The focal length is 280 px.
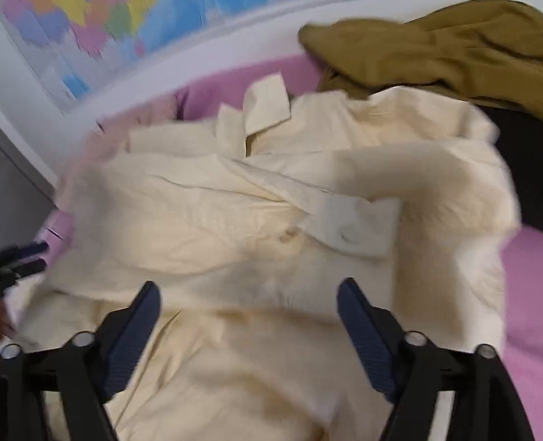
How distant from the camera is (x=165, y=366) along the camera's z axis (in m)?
0.18

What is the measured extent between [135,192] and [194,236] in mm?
91

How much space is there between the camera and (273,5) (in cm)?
30.6

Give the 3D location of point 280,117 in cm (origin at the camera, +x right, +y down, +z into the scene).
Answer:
(1.0, -10.4, 27.0)

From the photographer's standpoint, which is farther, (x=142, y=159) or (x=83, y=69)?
(x=83, y=69)

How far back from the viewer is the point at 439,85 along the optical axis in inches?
7.06

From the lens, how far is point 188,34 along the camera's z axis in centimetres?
37.9

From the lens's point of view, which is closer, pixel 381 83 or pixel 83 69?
pixel 381 83

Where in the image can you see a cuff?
[353, 230]

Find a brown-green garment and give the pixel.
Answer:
(471, 46)

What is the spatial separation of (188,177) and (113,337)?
19.1 cm

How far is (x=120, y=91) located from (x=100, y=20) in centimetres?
19.3

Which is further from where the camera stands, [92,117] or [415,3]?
[92,117]

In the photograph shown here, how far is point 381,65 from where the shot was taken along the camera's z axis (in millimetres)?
213

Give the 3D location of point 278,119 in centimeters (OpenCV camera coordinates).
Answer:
(0.8, -10.2, 27.2)

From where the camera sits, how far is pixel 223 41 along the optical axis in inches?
14.83

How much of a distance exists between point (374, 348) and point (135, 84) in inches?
25.26

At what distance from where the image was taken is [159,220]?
245 mm

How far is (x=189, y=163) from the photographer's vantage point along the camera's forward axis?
243 millimetres
